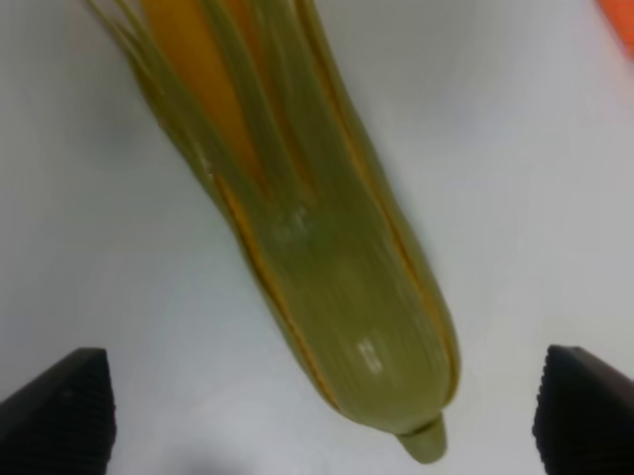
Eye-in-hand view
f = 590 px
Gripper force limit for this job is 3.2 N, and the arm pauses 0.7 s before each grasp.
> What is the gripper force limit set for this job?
The gripper force limit is 3.2 N.
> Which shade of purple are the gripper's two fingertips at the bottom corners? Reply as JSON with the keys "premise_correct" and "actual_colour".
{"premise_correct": false, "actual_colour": "black"}
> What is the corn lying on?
A pale grey surface
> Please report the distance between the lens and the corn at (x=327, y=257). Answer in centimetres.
~15.9 cm.
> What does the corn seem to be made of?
Smooth plastic, like a toy
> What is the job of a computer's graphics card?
It processes and produces the images shown on the display.
